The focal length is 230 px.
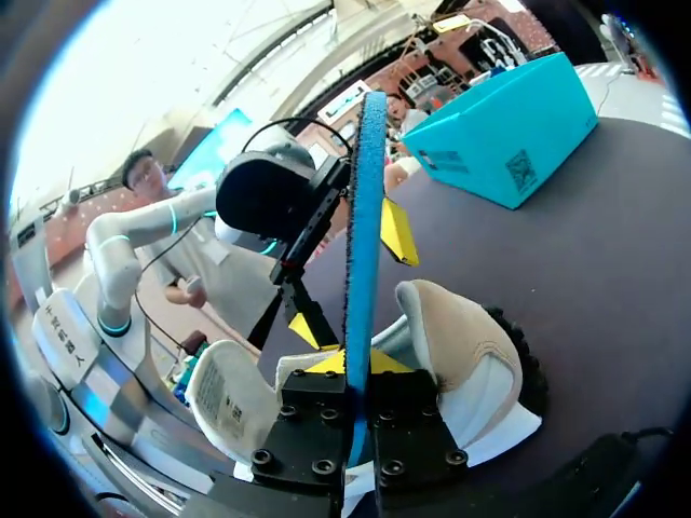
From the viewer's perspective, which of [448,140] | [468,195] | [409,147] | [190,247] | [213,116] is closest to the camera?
[448,140]

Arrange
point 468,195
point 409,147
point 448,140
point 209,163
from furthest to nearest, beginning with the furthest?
point 209,163 → point 409,147 → point 468,195 → point 448,140

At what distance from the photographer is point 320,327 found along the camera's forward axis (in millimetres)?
172

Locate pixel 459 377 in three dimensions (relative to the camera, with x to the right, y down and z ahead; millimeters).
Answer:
(38, 43, 74)

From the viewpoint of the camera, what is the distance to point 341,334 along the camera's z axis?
1.145ft

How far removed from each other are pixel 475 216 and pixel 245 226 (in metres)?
0.30

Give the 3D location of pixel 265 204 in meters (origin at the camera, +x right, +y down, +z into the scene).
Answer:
(-0.081, -0.052, 0.177)

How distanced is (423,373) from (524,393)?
0.306 feet

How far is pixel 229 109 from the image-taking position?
4.13 m

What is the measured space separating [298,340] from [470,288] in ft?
1.19

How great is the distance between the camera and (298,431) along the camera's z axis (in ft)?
0.17

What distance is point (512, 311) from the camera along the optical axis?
16.3 cm

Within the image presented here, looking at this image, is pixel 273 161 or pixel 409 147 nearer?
pixel 273 161

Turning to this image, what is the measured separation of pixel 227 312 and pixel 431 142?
0.93 metres

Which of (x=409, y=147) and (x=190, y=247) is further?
(x=190, y=247)

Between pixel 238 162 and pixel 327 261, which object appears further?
pixel 327 261

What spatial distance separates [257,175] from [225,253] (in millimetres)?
794

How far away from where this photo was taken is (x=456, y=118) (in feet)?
0.66

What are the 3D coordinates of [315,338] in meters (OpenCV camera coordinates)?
(-0.033, 0.054, 0.162)

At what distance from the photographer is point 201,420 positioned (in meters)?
0.07

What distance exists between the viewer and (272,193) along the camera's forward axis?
17.4cm

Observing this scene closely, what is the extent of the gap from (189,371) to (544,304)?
204.6 cm

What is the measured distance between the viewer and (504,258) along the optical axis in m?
0.21
